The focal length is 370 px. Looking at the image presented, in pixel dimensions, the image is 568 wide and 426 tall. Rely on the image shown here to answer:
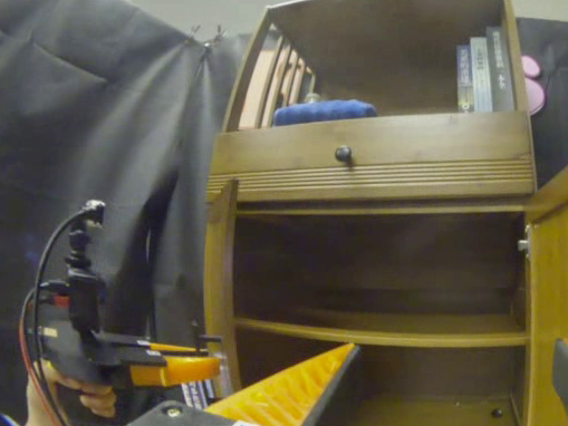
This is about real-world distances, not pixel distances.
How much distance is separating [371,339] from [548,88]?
89.6cm

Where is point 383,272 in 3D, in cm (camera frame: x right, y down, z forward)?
(23.4, 16.5, 82.9)

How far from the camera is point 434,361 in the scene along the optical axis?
2.333ft

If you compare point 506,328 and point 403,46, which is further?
point 403,46

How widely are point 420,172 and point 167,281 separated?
0.759m

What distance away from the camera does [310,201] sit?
55.2 centimetres

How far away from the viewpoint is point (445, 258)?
0.760m

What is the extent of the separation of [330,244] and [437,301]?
306mm

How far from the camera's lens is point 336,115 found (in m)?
0.598

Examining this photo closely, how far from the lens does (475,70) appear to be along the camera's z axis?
1.930 ft

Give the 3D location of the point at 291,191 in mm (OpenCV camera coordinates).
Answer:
(12, -38, 565)

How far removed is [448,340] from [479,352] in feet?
1.089

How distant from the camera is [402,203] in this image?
0.485 m

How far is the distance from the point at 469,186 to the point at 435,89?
0.591 metres

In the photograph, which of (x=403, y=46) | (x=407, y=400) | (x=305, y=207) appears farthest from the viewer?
(x=403, y=46)

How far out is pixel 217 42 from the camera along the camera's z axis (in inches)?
50.56

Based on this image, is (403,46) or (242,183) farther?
(403,46)

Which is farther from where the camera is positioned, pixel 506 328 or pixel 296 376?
pixel 506 328

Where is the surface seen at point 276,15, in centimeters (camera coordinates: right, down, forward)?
(-8.4, -58.9, 85.2)

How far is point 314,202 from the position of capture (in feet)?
1.809

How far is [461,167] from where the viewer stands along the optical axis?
44.6 cm

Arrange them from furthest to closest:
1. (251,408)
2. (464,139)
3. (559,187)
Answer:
(464,139)
(559,187)
(251,408)

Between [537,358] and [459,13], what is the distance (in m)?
0.849
